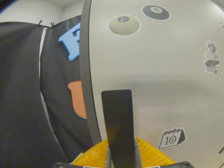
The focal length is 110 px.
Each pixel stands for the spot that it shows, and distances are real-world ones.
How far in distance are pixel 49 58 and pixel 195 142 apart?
1114 mm

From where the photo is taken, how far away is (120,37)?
13.9 centimetres

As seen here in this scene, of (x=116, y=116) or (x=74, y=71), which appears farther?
(x=74, y=71)

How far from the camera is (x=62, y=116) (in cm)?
82.2

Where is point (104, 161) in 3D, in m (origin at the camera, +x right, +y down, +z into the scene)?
(-0.009, 0.083, 0.079)

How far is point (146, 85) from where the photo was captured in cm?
13.4

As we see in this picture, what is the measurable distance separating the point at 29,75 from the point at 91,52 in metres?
0.91

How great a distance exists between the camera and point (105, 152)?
0.10 meters

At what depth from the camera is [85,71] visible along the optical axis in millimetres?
143

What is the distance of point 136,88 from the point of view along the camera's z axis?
13.6cm

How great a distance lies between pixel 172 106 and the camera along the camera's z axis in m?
0.13

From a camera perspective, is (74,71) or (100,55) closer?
(100,55)

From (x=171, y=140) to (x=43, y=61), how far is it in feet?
3.66

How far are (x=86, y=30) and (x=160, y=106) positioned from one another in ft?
0.54

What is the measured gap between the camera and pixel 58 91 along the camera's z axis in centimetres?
83.5

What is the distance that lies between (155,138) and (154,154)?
5.8 cm

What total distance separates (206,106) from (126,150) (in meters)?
0.14

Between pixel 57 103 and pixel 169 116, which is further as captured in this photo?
pixel 57 103

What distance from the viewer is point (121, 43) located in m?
0.14

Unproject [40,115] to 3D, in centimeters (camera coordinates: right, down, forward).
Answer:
(-63.3, 28.5, 76.5)

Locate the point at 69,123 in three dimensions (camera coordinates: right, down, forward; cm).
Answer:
(-36.3, 36.1, 80.4)
